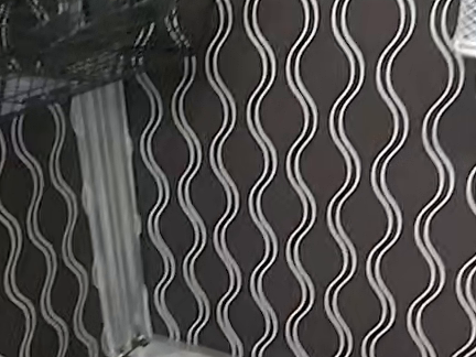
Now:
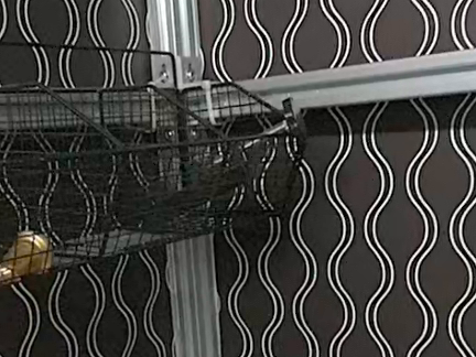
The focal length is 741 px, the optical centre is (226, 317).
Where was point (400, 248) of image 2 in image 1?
[324, 91]
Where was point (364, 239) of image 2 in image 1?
[285, 80]
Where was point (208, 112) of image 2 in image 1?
out of view
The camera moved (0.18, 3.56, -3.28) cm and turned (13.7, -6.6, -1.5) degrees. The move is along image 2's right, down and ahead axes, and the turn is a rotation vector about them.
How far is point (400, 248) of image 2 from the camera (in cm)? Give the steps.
In image 1: (324, 91)
Lens distortion: small, but non-square pixels can throw off triangulation
Depth by eye ≈ 68.3 cm
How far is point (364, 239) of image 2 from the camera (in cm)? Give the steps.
In image 1: (285, 80)
Lens distortion: small, but non-square pixels can throw off triangulation
Depth by eye ≈ 70.4 cm
